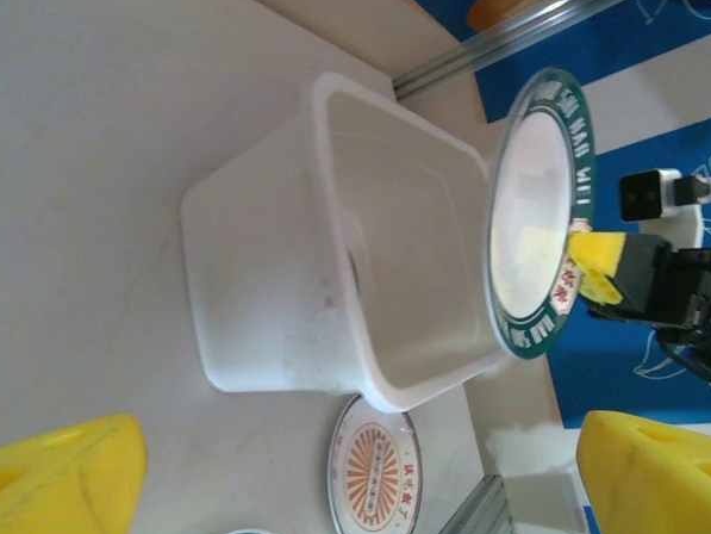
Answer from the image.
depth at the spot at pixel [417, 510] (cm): 56.3
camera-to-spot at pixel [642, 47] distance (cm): 68.6
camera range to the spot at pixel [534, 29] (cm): 74.5
